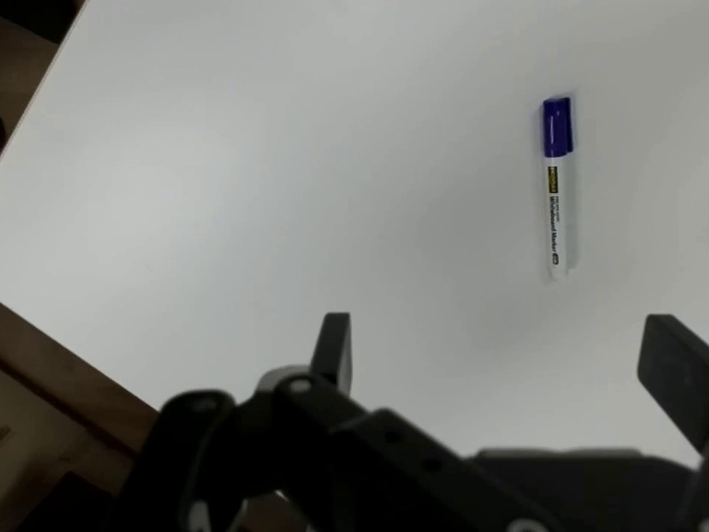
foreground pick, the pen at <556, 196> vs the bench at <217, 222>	The pen.
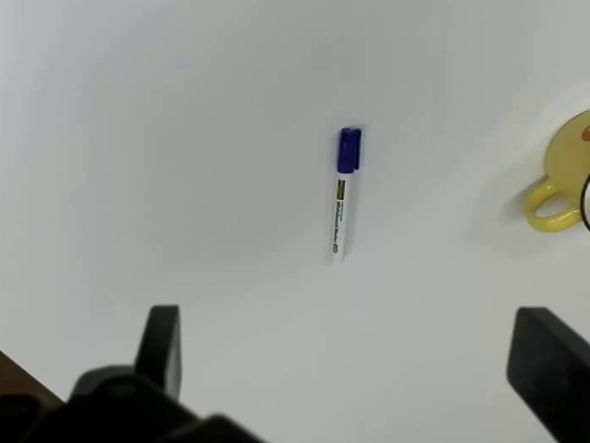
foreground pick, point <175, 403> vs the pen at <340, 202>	Point <175, 403>.
